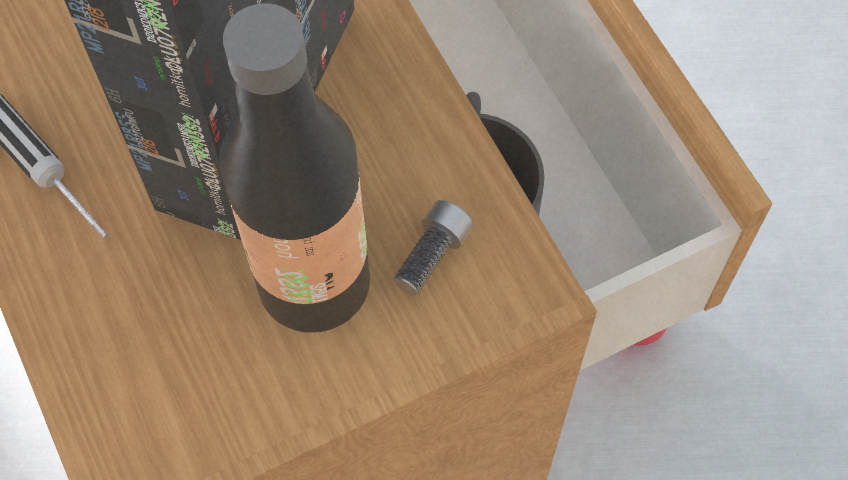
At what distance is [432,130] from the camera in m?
0.745

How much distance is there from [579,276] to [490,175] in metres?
0.173

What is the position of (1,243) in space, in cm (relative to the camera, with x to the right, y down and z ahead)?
(-22.8, 0.2, 71.8)

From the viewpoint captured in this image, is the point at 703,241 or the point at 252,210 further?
the point at 703,241

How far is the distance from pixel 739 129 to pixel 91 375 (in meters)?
0.815

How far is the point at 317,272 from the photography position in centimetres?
62.7

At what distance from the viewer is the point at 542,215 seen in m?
0.901

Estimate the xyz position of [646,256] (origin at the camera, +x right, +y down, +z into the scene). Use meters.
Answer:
(0.148, 0.011, 0.887)

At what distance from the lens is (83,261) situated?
713 mm

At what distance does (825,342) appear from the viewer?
122.2cm

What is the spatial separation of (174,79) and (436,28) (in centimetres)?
41.6

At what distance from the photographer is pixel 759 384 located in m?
1.206

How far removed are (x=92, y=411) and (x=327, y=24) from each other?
0.243 metres

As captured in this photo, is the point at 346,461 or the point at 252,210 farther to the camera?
the point at 346,461

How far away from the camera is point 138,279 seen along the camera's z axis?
708 millimetres

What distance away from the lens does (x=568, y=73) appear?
895 millimetres

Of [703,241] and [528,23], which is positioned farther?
[528,23]
